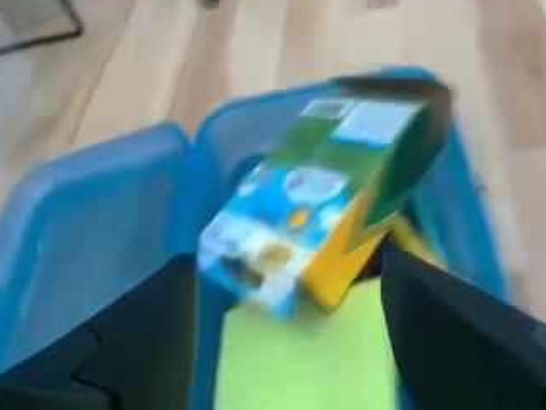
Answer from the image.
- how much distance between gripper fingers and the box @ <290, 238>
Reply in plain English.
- Distance from the claw tips to the box @ <290, 238> is estimated at 0.123 m.
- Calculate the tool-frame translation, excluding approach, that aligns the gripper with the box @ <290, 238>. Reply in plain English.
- To center the box @ <290, 238> on the tool axis, the gripper moves 0.012 m right and 0.046 m down.
